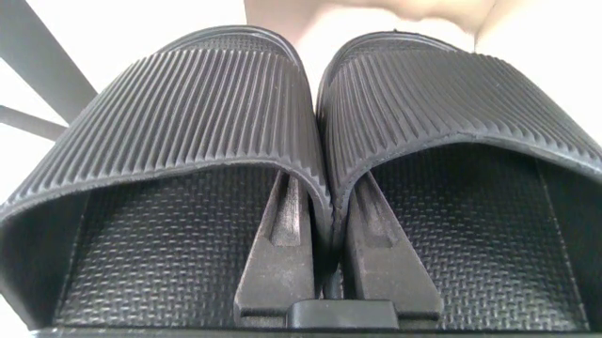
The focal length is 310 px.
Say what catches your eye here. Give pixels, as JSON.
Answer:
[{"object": "black slippers", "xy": [216, 113]}]

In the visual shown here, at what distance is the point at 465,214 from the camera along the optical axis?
0.119 metres

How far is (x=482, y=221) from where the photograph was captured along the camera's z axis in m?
0.119
